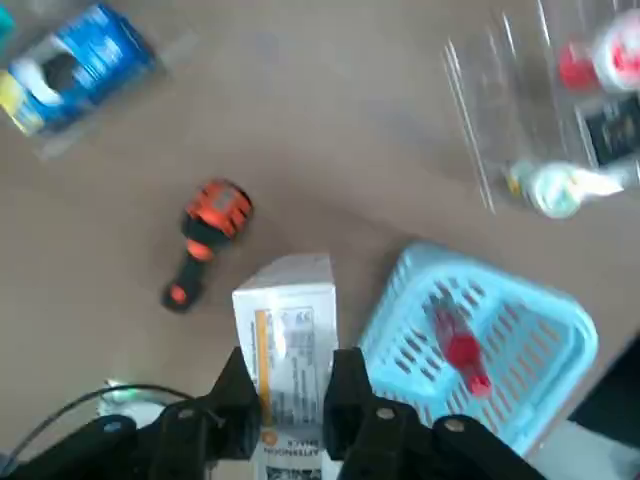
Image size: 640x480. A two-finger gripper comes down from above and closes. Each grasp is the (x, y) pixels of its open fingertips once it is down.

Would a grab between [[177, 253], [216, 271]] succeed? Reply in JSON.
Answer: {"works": true}

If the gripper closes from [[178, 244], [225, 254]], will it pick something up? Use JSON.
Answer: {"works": true}

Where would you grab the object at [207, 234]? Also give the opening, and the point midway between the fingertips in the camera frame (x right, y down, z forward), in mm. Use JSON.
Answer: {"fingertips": [[183, 245], [218, 259]], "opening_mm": 54, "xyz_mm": [-174, 12, 553]}

